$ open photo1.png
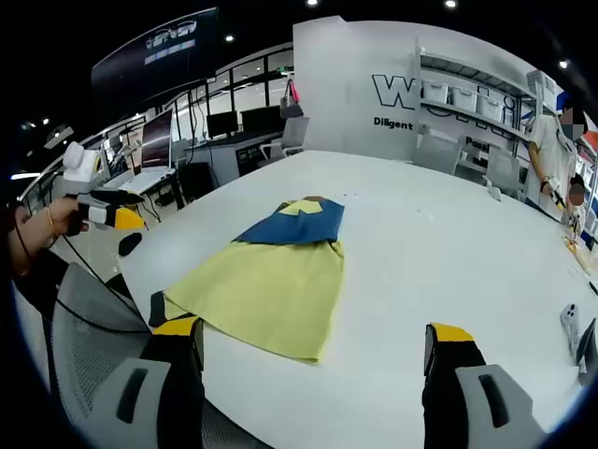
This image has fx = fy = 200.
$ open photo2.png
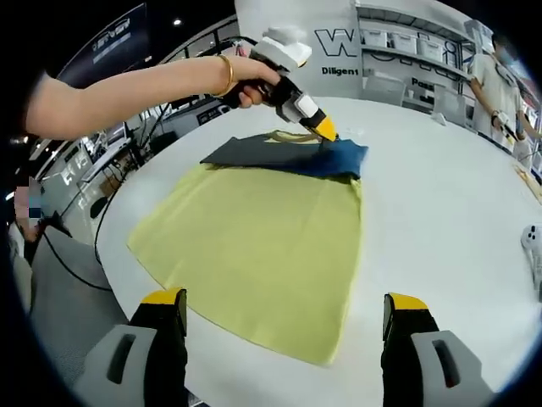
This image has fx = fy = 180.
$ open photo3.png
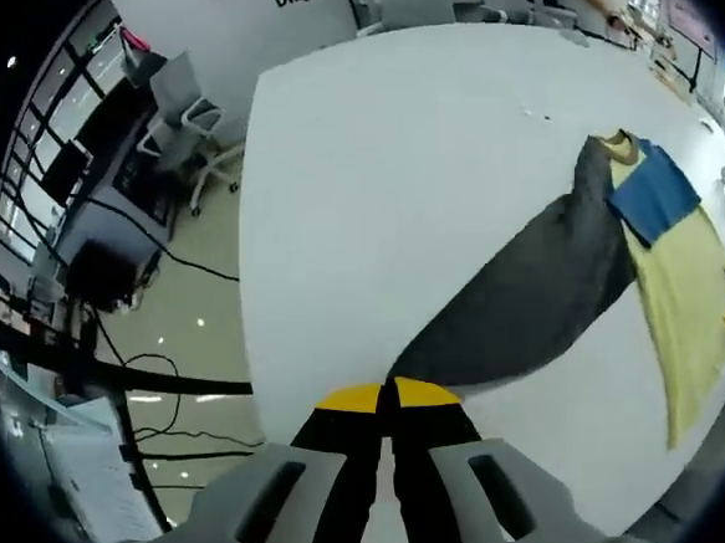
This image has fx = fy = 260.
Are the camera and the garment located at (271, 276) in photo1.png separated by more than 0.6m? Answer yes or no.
No
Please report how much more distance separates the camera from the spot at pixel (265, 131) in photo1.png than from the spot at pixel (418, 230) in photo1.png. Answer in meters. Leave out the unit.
2.187
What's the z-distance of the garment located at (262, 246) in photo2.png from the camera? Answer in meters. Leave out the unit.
0.204
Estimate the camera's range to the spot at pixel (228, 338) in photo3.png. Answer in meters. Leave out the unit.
1.137
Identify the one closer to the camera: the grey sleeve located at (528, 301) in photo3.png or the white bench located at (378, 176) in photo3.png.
grey sleeve
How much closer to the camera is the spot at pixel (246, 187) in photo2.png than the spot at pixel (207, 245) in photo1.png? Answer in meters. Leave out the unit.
0.114
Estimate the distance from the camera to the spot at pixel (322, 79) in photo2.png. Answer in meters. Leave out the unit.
1.968
